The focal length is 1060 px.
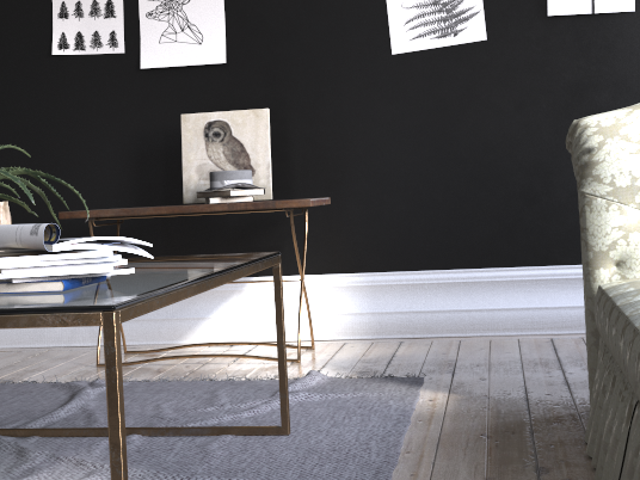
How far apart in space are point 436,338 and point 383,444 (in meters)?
2.17

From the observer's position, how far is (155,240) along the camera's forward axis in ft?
18.0

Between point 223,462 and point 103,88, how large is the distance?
3.02 meters

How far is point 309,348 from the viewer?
5.01m

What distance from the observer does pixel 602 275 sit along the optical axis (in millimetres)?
3278

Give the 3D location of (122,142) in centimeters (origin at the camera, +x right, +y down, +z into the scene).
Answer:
(-103, -51, 547)

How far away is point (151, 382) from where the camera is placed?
4295mm

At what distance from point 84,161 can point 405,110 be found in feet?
5.58

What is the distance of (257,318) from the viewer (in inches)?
212

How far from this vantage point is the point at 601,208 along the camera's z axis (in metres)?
3.28

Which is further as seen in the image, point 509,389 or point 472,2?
point 472,2

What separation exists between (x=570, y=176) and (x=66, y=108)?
2.60 metres

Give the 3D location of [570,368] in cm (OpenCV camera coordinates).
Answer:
(98, 50, 421)

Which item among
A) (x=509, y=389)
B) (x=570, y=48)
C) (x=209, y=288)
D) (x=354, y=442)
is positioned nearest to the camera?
(x=209, y=288)

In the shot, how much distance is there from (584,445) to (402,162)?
8.11ft

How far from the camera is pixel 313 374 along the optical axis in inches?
162

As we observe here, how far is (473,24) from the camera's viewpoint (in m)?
5.15

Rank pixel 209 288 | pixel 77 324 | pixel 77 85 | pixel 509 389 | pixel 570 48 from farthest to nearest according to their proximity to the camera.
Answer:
pixel 77 85 > pixel 570 48 > pixel 509 389 > pixel 209 288 > pixel 77 324

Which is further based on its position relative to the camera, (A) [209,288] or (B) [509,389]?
(B) [509,389]

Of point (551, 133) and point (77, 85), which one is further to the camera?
point (77, 85)

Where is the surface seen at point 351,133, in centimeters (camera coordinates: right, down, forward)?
(16, -53, 528)

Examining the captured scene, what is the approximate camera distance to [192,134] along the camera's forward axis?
5.11 meters

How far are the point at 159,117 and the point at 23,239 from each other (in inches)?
131
